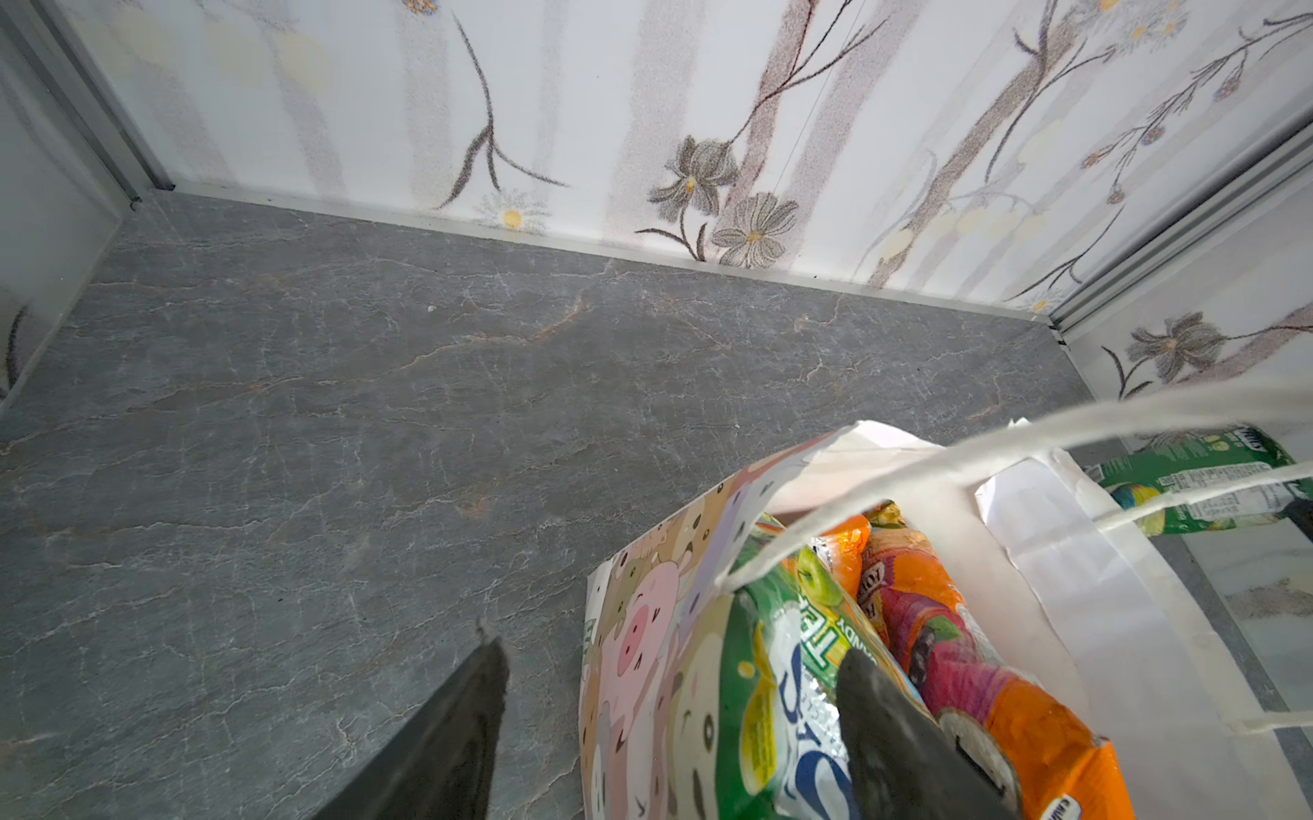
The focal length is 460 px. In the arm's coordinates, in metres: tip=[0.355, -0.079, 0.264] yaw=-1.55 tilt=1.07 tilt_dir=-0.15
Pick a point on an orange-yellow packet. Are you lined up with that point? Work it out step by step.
Orange-yellow packet: at (1050, 767)
Where the gripper would land if lowered vertically: (550, 707)
Error right in the picture ≈ 0.133 m
Error up in the picture ≈ -0.021 m
Picture right, in the arm's axes = (cos(yaw), sin(yaw)) = (cos(-1.55), sin(-1.55)) = (0.021, -1.000)
Picture up, in the arm's axes = (-sin(yaw), cos(yaw)) = (1.000, 0.021)
Move = error right × picture right + error up × picture up = 0.133 × (0.021, -1.000) + (-0.021) × (1.000, 0.021) = (-0.018, -0.133) m
Target = tip + move = (0.355, -0.079) + (-0.018, -0.133) = (0.337, -0.212) m
Length of the move = √((-0.018)² + (-0.133)²) = 0.134 m
Lined up (within 0.02 m)? 0.134 ≥ 0.02, so no
